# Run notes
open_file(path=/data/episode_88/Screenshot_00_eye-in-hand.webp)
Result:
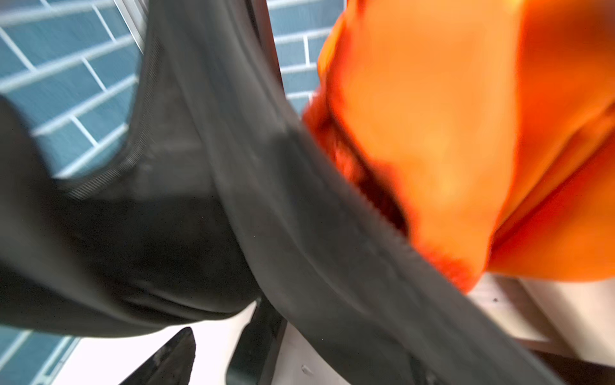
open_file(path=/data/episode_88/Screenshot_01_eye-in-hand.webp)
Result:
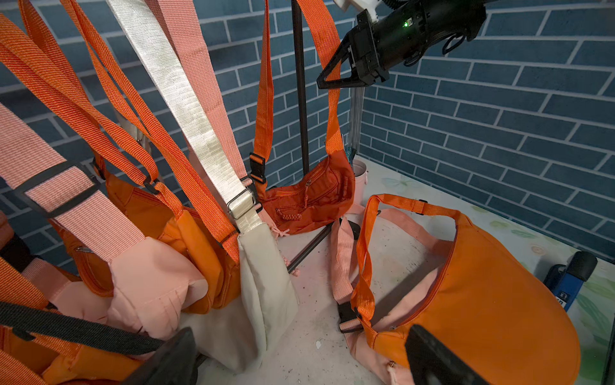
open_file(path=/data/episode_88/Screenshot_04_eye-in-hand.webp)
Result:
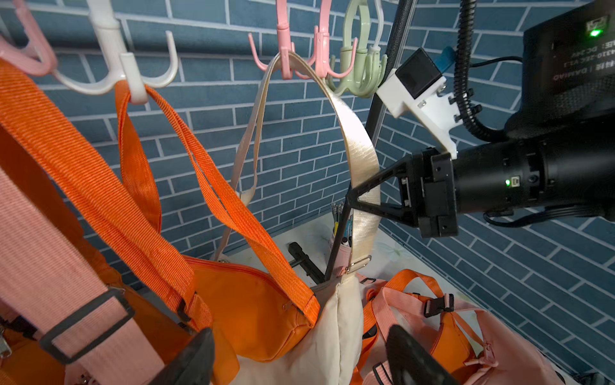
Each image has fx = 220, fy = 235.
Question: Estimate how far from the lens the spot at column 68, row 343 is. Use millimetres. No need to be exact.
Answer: 149

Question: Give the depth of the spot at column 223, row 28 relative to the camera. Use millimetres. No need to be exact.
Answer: 376

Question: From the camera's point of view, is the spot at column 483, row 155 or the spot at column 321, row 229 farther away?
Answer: spot at column 321, row 229

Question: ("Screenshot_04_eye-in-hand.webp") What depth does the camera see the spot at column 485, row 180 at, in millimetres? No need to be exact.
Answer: 165

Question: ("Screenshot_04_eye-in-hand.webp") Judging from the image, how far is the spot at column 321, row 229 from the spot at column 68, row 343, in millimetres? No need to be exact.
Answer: 640

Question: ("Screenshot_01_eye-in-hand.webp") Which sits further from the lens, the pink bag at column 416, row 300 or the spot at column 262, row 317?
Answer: pink bag at column 416, row 300

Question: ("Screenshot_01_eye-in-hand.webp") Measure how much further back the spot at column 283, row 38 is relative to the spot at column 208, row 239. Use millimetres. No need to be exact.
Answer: 254

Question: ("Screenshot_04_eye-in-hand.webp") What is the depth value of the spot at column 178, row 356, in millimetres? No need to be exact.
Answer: 75

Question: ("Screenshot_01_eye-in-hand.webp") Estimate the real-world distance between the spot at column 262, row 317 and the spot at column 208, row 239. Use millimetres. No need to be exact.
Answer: 120

